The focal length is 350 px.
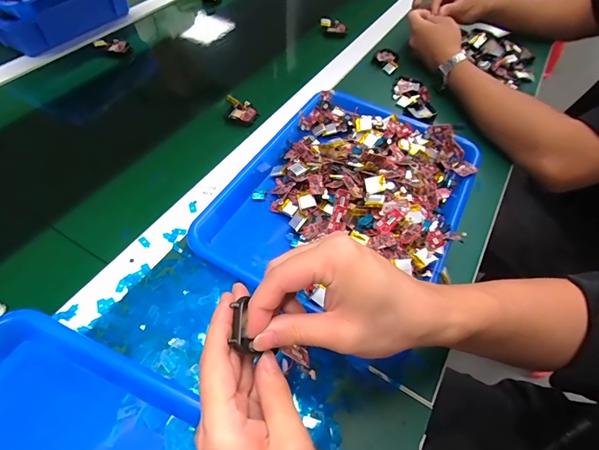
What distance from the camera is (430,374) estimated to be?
313 millimetres

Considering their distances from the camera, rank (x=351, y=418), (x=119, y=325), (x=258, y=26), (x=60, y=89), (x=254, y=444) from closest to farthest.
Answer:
(x=254, y=444)
(x=351, y=418)
(x=119, y=325)
(x=60, y=89)
(x=258, y=26)

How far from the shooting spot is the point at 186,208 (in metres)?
0.413

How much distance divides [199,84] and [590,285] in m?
1.340

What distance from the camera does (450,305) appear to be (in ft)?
0.773

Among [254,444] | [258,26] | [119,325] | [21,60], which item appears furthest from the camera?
[258,26]

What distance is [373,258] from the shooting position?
0.709 feet

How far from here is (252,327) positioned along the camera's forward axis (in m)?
0.219

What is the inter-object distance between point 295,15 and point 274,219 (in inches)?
41.15

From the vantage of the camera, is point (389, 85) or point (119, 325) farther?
point (389, 85)

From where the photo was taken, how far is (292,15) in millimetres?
1177

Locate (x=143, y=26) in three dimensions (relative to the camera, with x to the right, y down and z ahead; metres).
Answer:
(-0.469, -0.596, 1.040)

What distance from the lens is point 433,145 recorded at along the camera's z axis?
47.1 centimetres

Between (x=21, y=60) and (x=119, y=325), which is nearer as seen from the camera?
(x=119, y=325)

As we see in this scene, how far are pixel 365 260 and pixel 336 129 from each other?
314 millimetres

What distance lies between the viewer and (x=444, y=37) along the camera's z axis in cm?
57.4

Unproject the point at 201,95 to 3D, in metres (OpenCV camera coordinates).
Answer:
(-0.384, -0.504, 1.348)

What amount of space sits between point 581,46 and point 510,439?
72.2 cm

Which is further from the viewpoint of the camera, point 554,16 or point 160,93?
point 160,93

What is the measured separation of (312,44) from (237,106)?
0.891m

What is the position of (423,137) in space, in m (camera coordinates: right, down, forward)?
(0.171, -0.121, 0.478)

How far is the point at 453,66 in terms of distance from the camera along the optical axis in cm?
52.9

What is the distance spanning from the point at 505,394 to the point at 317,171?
0.398 m
